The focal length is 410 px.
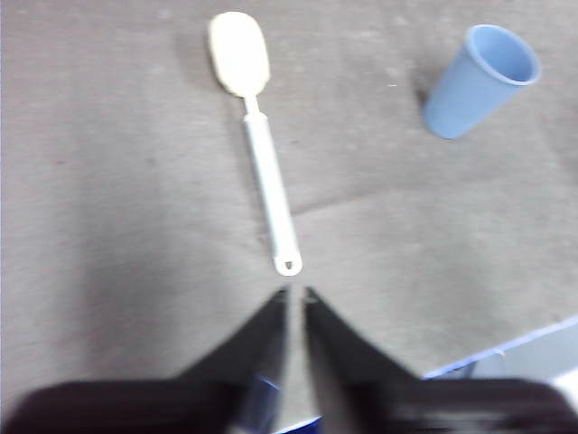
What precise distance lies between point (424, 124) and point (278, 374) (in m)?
0.437

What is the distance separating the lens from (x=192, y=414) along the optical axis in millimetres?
52

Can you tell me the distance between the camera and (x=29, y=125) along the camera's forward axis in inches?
13.76

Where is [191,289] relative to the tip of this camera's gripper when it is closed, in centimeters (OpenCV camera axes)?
(-8.4, 2.8, 20.4)

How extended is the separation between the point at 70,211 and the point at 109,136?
78 mm

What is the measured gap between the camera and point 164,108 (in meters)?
0.395

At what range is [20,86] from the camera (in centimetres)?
36.3

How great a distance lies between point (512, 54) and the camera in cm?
43.1

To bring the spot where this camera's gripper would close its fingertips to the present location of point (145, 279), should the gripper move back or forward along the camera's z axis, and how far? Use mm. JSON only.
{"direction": "forward", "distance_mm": 197}

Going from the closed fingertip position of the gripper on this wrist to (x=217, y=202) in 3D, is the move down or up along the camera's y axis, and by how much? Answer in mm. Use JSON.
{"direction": "up", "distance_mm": 44}

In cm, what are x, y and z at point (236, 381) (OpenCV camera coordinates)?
(-1.1, 2.9, 7.4)

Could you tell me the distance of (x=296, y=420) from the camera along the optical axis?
309mm

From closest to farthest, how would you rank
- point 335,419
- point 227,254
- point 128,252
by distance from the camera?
point 335,419 < point 128,252 < point 227,254

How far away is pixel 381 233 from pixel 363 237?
0.81 inches

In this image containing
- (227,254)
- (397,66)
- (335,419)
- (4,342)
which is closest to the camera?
(335,419)

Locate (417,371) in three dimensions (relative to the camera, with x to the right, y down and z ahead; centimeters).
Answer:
(10.4, 13.1, 35.2)

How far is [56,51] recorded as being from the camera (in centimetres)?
38.8

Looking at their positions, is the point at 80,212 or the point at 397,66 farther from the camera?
the point at 397,66

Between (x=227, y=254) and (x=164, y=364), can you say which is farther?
(x=227, y=254)

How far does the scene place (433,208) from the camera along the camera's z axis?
43.5cm

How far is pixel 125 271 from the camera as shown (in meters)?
0.319

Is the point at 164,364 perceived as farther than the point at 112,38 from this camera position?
No

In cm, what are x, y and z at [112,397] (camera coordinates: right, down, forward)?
(-2.4, 2.4, 5.5)

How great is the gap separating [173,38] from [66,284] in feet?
0.906

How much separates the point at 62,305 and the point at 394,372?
0.289m

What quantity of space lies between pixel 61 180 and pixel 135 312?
0.127m

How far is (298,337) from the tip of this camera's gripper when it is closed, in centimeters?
22.3
